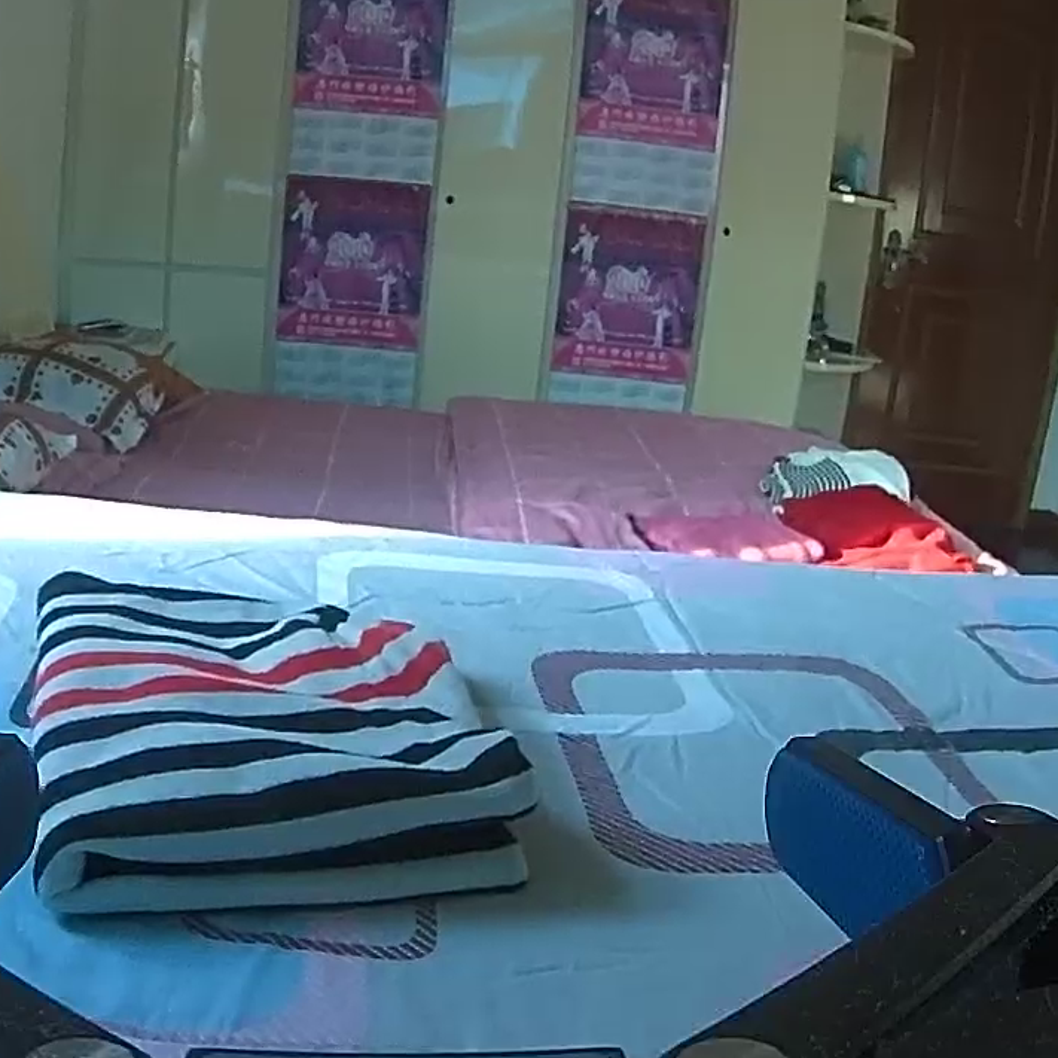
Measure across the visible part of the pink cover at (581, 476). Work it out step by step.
Actual span ≈ 57.7 cm
Opposite edges: (454, 467), (759, 489)
Span in pixels = √((759 - 454)² + (489 - 467)²) = 306 px
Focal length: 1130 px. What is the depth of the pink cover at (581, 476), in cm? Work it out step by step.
Depth = focal length × actual span / span in pixels = 1130 × 57.7 / 306 = 213.1 cm
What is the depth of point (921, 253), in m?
3.48
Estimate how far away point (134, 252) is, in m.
2.97
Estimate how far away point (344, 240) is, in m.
2.97
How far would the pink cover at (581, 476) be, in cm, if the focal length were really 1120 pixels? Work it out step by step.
Depth = focal length × actual span / span in pixels = 1120 × 57.7 / 306 = 211.2 cm
